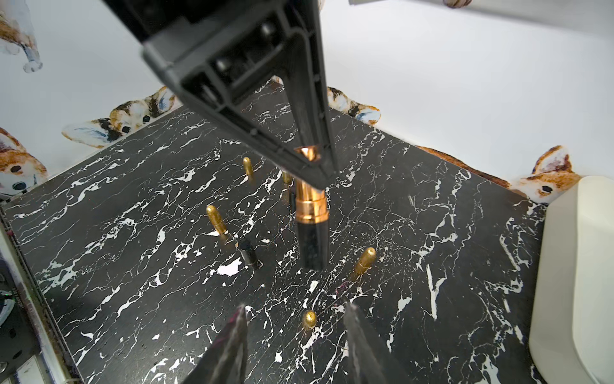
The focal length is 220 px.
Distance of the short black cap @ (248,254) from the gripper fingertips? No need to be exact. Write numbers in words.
Two hundred thirty-five millimetres

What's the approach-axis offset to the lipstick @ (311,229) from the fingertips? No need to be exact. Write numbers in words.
Thirty-five millimetres

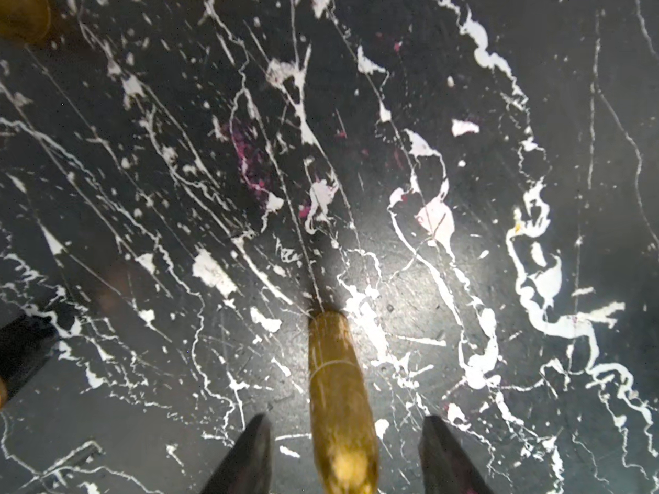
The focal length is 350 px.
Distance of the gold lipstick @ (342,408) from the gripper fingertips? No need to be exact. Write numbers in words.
Seven millimetres

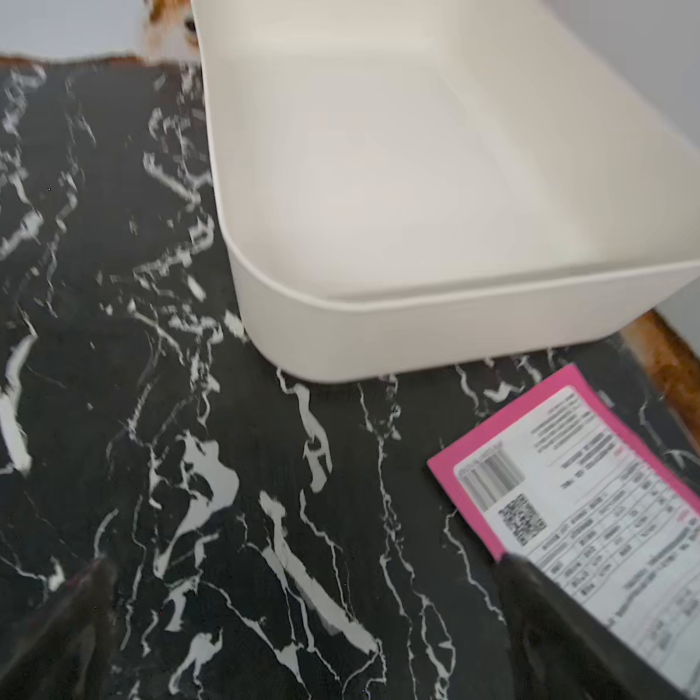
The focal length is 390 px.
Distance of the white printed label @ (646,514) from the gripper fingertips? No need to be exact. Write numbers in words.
One hundred ninety millimetres

